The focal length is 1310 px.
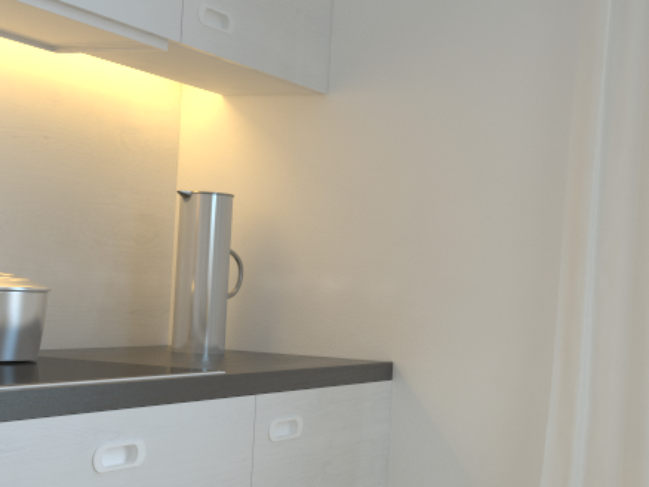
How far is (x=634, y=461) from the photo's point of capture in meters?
2.55

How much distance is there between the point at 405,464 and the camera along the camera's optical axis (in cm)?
290

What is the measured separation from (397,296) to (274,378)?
1.83 feet

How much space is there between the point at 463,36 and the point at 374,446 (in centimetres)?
92

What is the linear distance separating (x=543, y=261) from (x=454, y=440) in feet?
1.45

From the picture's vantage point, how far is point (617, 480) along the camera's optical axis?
2596 millimetres

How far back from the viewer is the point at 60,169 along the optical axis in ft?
9.27

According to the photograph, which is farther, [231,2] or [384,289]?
[384,289]

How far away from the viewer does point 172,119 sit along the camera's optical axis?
10.5 feet

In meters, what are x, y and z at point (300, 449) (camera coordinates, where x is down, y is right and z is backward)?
(0.40, -0.05, -2.55)

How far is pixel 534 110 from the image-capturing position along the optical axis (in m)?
2.81

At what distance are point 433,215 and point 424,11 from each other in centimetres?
46

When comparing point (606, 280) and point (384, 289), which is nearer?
point (606, 280)

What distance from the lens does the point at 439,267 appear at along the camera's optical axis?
9.48 feet

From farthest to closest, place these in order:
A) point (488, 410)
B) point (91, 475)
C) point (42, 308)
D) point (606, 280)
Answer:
1. point (488, 410)
2. point (606, 280)
3. point (42, 308)
4. point (91, 475)

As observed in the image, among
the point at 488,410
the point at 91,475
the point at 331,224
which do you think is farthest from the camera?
the point at 331,224

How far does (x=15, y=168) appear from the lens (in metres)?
2.71

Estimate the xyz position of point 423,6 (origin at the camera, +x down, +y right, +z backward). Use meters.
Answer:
(-0.53, 0.22, -2.94)

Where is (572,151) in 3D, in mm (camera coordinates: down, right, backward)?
(-192, 516, -2698)

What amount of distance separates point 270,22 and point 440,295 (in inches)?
27.1

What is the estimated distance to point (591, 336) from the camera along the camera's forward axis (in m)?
2.66

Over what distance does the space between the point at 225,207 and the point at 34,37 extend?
0.60 metres
